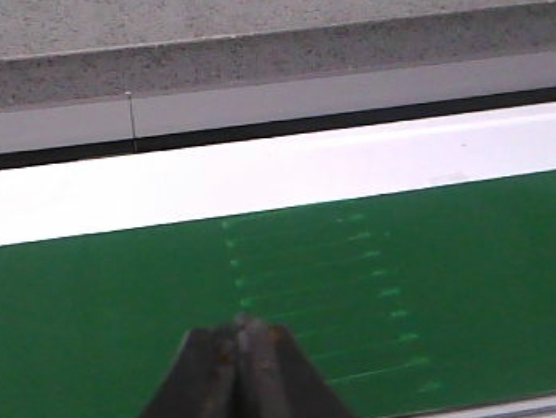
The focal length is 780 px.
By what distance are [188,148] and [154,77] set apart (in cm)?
7.1

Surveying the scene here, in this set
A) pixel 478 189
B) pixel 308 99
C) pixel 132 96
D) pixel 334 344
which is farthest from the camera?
pixel 308 99

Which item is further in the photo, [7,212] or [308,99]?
[308,99]

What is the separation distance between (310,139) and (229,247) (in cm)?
21.6

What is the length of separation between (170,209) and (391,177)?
165mm

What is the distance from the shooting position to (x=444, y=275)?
412 millimetres

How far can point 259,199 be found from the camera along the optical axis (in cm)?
56.6

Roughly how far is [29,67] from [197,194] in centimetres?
15.0

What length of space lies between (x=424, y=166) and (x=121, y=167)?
0.231m

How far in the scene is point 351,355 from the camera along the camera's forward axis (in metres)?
0.372

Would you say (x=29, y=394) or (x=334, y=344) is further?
(x=334, y=344)

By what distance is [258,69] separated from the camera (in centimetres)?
58.4

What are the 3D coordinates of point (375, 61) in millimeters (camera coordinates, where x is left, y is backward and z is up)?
(-74, -601, 113)

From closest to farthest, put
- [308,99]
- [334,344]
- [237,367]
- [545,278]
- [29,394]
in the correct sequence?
[237,367], [29,394], [334,344], [545,278], [308,99]

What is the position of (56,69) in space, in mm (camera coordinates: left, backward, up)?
(158, -547, 100)

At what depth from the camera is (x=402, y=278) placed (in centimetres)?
41.0

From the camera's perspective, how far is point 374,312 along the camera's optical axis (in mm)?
392

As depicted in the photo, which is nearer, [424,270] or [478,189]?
[424,270]

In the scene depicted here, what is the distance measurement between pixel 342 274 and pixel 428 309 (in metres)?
0.047

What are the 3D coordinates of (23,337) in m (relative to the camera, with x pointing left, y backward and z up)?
(0.126, -0.379, -0.063)

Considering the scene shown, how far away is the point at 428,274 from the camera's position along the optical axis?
412 mm

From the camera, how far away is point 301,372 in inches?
3.94

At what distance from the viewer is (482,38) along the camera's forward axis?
0.607 m
